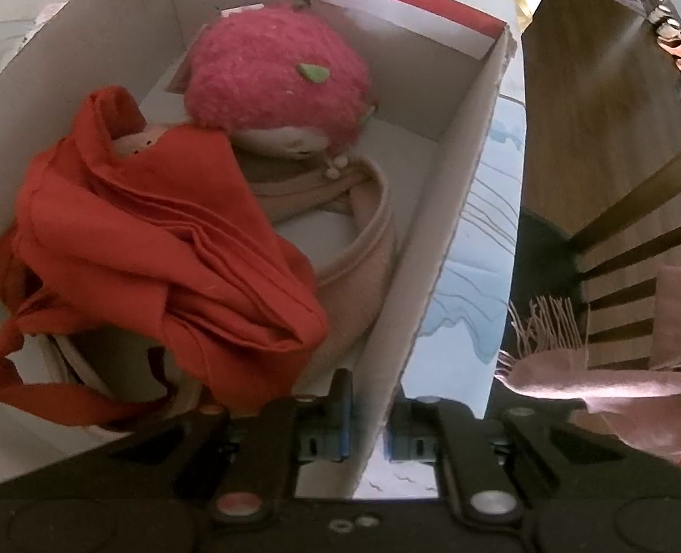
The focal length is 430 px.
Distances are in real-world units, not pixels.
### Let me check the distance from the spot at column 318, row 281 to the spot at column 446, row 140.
4.2 inches

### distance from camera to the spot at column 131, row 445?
2.7 inches

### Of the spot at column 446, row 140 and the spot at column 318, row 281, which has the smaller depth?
the spot at column 318, row 281

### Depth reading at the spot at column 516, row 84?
11.6 inches

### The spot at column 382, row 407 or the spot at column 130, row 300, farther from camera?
the spot at column 130, row 300

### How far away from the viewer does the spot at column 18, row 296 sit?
6.6 inches

